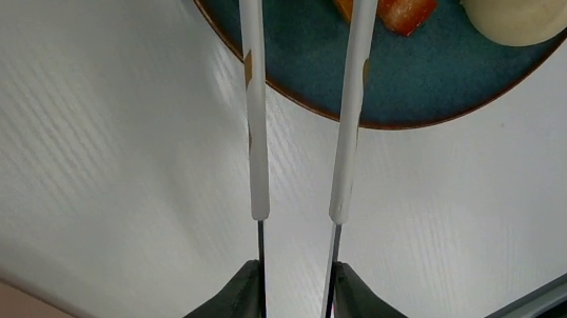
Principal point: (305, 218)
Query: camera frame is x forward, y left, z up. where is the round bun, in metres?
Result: (0.166, -0.088, 0.088)
